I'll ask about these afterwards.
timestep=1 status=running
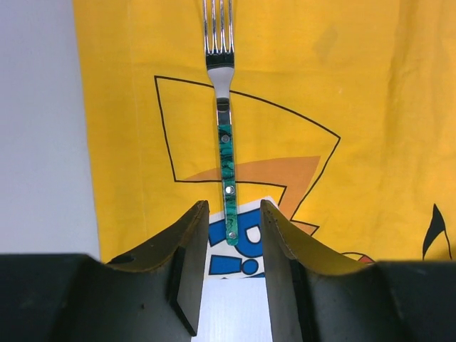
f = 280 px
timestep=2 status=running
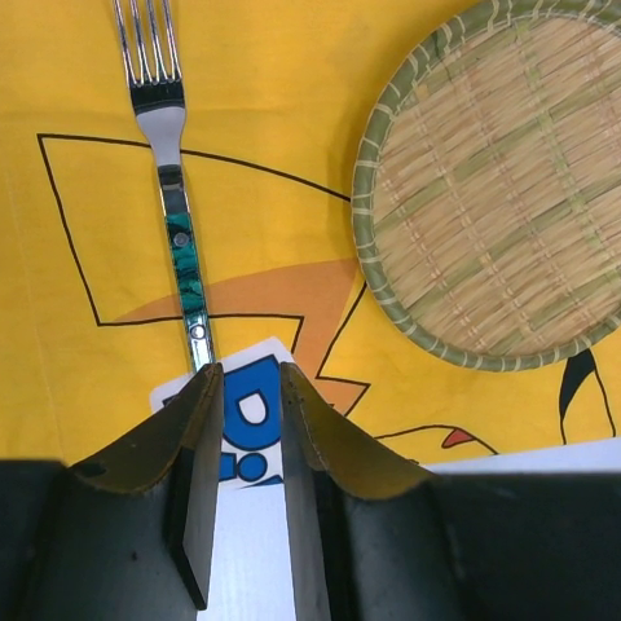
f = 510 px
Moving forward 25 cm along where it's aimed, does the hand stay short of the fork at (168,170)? No
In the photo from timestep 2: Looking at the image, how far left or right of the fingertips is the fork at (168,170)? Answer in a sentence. The lateral shift required before the jaws line up with the fork at (168,170) is 3.7 cm to the left.
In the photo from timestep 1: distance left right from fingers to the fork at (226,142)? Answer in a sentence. The lateral shift required before the jaws line up with the fork at (226,142) is 0.7 cm to the left.
